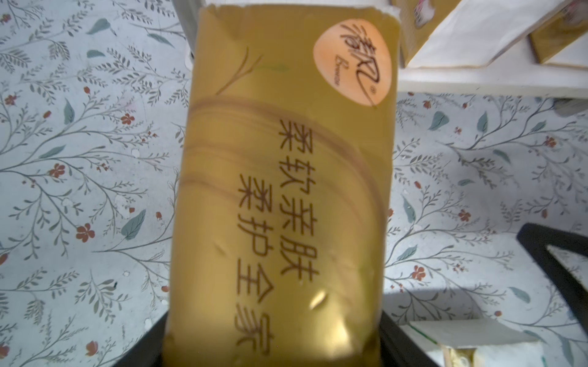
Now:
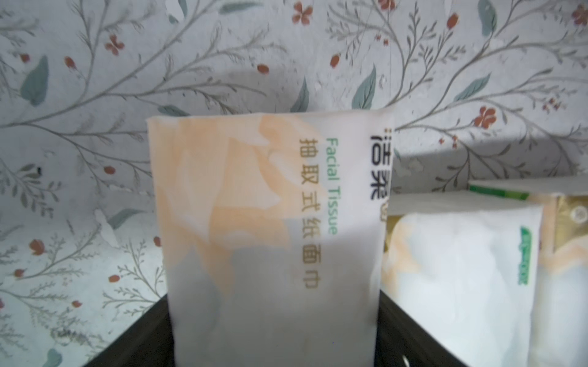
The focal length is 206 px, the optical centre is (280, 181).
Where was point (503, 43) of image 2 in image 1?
[421, 227]
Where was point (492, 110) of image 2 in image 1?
[422, 268]
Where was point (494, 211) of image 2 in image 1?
hidden
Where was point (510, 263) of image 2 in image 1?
out of view
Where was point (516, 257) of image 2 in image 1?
out of view
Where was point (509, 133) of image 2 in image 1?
[435, 285]
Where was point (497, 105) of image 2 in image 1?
[424, 265]
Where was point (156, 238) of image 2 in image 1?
hidden
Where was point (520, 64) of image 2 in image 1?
[433, 241]
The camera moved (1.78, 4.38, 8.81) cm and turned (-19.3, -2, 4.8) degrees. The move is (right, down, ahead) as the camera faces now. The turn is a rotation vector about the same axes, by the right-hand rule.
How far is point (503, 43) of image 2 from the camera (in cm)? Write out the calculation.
In image 1: (421, 227)
Lens distortion: small, but non-square pixels can throw off triangulation
Estimated depth ~ 13.8 cm
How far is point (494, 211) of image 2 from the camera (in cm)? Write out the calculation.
In image 1: hidden, so can't triangulate
Estimated depth ~ 10.0 cm
